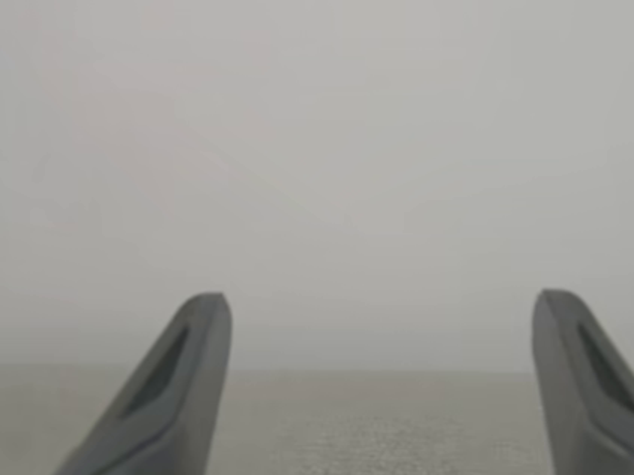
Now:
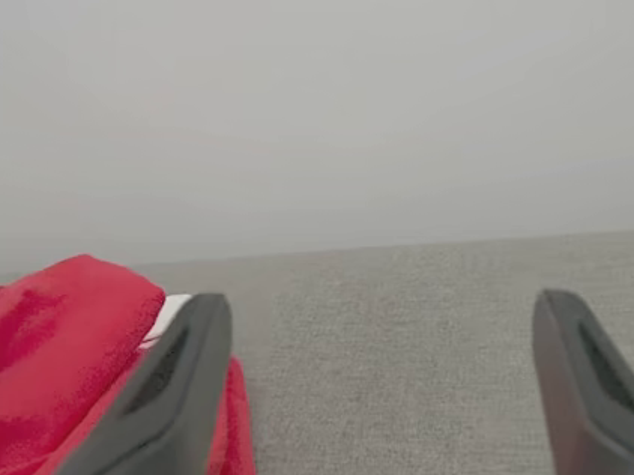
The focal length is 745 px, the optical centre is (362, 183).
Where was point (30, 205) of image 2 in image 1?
[63, 285]
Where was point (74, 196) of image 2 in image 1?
[108, 279]
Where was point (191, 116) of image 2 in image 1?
[236, 205]
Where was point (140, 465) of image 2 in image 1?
on the gripper
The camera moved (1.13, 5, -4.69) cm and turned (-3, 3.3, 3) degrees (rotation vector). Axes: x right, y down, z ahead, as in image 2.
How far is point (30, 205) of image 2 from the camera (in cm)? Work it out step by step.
Same point in image 1: (63, 285)
Lens distortion: small
Corrected for the turn = (63, 285) rotated by (3, -3.3, -3) degrees = (19, 264)
Parallax in y = 264 - 205 = 59 px
Pixels from centre = 264 - 183 = 81 px
Depth = (focal length * move down - pixels from centre * move ahead) / parallax = (745 * 5 - 81 * (-4.69)) / 59 = (3725 - (-379.89)) / 59 = 4104.89 / 59 = 69.6 cm
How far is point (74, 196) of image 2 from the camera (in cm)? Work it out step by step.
Same point in image 1: (108, 279)
Lens distortion: small
Corrected for the turn = (108, 279) rotated by (3, -3.3, -3) degrees = (65, 256)
Parallax in y = 256 - 196 = 60 px
Pixels from centre = 256 - 183 = 73 px
Depth = (focal length * move down - pixels from centre * move ahead) / parallax = (745 * 5 - 73 * (-4.69)) / 60 = (3725 - (-342.37)) / 60 = 4067.37 / 60 = 67.8 cm
